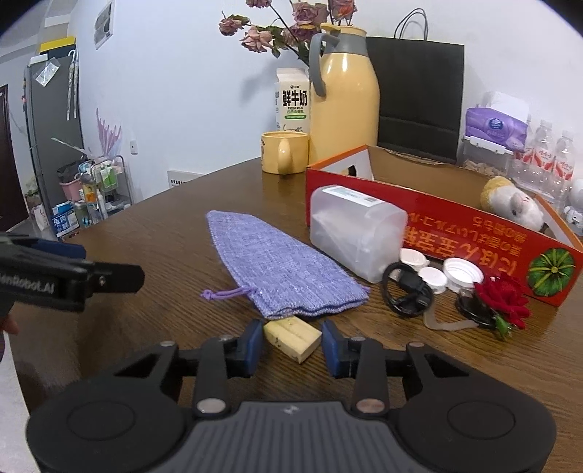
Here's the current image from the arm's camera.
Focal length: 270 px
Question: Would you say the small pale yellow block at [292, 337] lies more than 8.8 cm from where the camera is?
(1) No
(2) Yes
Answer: (2) Yes

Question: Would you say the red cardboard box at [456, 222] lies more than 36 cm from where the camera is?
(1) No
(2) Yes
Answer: (1) No

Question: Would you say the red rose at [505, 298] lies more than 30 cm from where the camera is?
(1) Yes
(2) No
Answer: (2) No

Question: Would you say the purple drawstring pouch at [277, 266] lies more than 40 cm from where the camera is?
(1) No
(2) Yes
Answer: (1) No

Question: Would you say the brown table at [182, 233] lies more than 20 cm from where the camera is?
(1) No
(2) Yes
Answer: (2) Yes

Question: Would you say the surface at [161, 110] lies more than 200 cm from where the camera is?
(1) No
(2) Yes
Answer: (1) No

